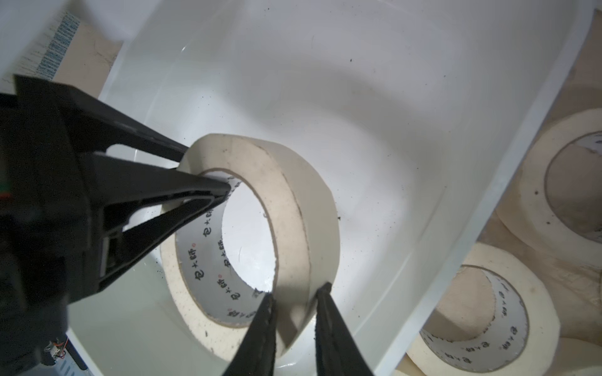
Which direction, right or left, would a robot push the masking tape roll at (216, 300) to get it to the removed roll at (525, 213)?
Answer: right
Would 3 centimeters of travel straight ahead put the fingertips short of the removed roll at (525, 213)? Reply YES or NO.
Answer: YES
